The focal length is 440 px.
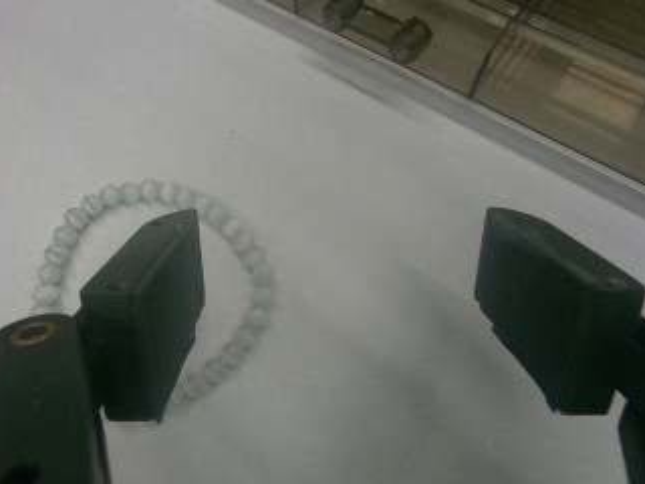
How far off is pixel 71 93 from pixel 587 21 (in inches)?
7.56

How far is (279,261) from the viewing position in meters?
0.12

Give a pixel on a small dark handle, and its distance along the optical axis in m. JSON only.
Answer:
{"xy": [377, 29], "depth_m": 0.140}

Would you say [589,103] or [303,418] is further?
[589,103]

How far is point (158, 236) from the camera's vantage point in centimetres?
8.3

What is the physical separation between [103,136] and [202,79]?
38mm

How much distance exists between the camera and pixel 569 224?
13.2 centimetres

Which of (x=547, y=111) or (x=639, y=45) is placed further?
(x=639, y=45)

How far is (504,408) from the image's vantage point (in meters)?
0.11

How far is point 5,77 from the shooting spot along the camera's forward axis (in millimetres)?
147

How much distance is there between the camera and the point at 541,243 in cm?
8.3

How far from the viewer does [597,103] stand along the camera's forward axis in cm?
12.3

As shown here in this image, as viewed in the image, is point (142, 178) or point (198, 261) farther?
point (142, 178)

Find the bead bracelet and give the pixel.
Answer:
[73, 216]

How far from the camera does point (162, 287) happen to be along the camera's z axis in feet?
0.24

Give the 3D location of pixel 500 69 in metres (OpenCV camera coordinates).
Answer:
(0.053, -0.051, 0.131)

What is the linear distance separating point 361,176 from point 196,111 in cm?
5.9

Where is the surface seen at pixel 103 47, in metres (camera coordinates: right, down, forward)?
(-0.079, -0.071, 0.156)
